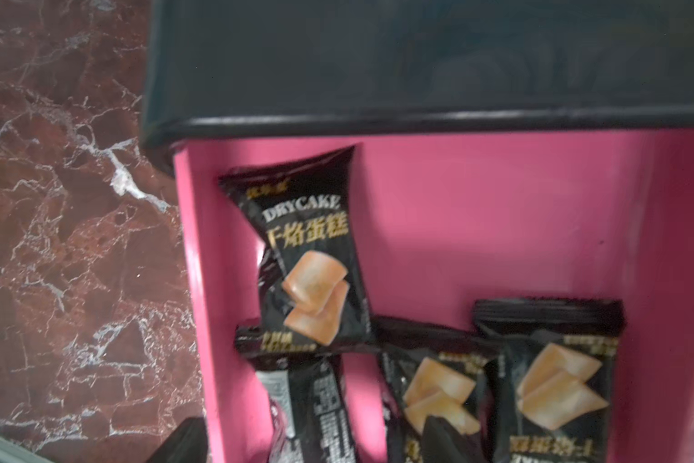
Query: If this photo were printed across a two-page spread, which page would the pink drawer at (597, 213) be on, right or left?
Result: right
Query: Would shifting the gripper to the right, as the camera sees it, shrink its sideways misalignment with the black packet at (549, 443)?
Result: yes
